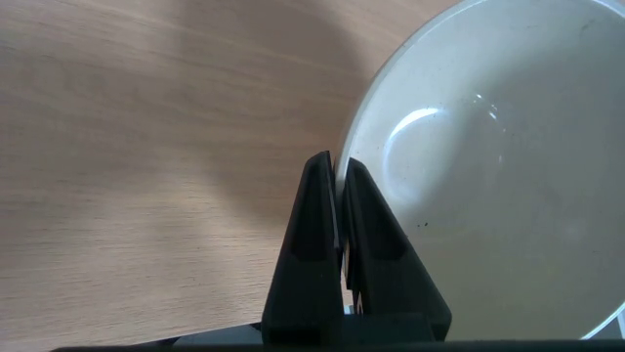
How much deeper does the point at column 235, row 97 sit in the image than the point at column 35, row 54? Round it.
4 centimetres

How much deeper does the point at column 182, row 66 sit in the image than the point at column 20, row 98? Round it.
3 centimetres

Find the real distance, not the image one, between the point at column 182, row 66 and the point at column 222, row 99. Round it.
2 centimetres

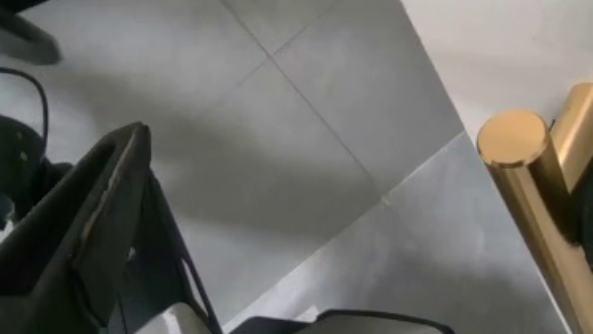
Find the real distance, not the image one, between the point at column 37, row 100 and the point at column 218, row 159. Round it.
24 centimetres

